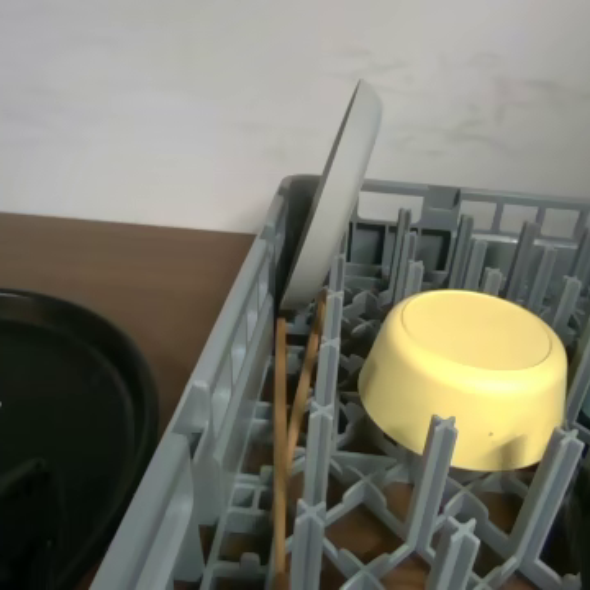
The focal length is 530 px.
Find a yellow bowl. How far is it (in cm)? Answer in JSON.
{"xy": [466, 361], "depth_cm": 26.4}
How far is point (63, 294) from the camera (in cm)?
48.8
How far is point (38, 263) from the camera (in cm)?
54.0
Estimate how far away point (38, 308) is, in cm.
43.2
